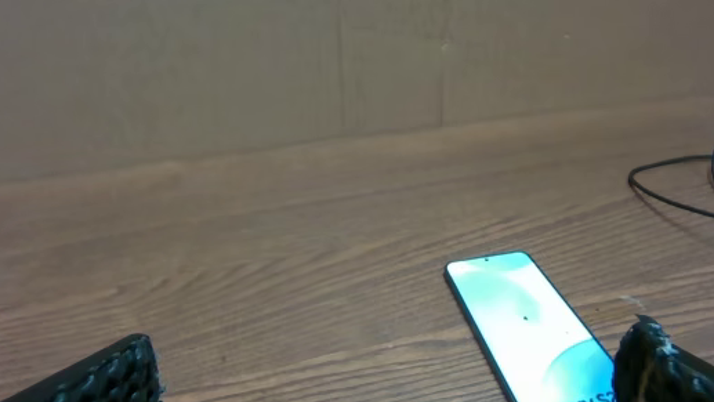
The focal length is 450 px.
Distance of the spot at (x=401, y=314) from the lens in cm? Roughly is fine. 34 cm
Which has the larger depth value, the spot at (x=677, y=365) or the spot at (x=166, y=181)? The spot at (x=166, y=181)
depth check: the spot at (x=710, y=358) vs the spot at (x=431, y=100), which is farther The spot at (x=431, y=100)
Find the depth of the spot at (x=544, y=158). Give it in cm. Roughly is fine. 55 cm
